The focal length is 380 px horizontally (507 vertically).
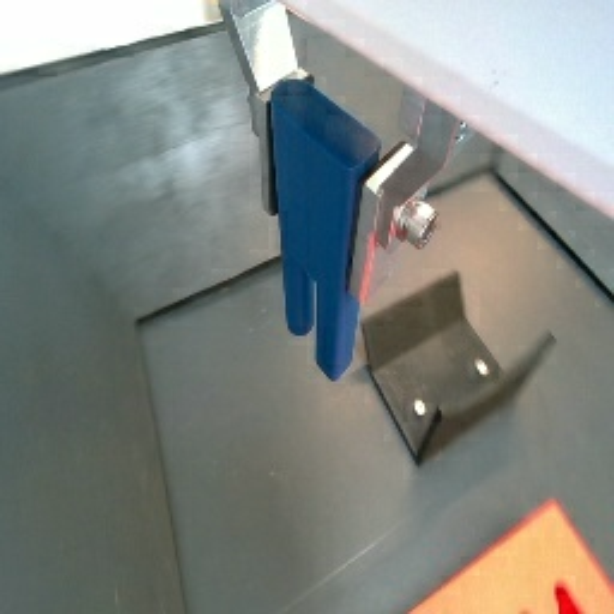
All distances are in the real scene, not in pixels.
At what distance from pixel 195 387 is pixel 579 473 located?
1.169 ft

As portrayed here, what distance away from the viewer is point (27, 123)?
0.358 m

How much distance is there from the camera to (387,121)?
47.8 centimetres

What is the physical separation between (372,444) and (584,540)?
176 mm

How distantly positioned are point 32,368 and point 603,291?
574 millimetres

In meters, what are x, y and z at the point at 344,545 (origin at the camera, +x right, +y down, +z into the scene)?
(0.036, 0.143, 0.302)

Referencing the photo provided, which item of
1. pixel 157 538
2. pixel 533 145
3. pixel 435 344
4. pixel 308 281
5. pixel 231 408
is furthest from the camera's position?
pixel 435 344

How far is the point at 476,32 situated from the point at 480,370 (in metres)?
0.343

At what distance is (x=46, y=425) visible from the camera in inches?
10.51

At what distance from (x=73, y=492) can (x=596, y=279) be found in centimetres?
54.7

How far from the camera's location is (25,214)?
14.03 inches

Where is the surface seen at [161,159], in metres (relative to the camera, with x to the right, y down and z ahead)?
(-0.147, -0.120, 0.397)

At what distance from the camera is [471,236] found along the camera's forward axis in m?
0.472

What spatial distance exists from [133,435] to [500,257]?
1.406ft

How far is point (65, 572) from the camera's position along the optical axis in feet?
0.752

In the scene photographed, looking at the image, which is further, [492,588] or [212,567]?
[212,567]

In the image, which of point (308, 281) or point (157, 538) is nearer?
point (308, 281)

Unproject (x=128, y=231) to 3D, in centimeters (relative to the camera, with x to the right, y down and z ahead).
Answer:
(-17.9, -6.1, 39.0)

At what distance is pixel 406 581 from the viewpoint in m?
0.289

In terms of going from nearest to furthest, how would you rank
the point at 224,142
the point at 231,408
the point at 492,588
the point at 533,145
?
the point at 533,145
the point at 492,588
the point at 231,408
the point at 224,142

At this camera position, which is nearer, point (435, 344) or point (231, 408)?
point (231, 408)

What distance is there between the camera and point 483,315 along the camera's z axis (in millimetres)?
413

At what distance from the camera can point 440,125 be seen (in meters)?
0.097
